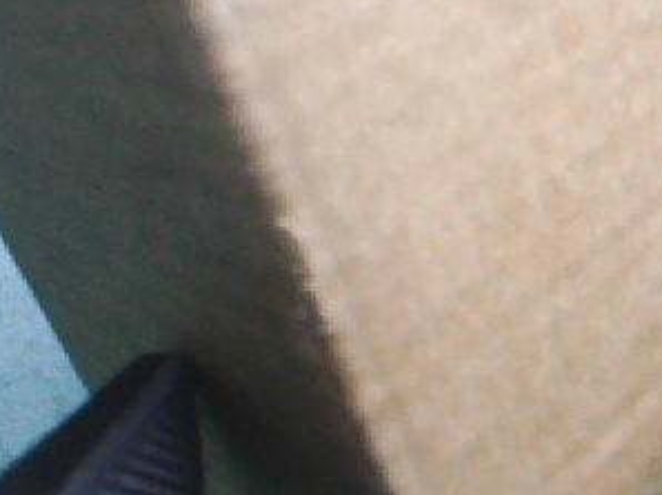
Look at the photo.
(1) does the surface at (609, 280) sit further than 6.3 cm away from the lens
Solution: Yep.
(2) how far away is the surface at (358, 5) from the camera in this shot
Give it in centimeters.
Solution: That's 8.6 cm.
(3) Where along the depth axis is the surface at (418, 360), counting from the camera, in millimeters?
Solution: Looks like 94 mm.
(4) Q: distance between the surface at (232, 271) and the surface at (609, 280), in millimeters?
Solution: That's roughly 37 mm.
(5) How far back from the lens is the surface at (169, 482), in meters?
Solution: The depth is 0.112 m.
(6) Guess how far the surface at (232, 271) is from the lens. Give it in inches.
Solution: I'd say 3.9 in.
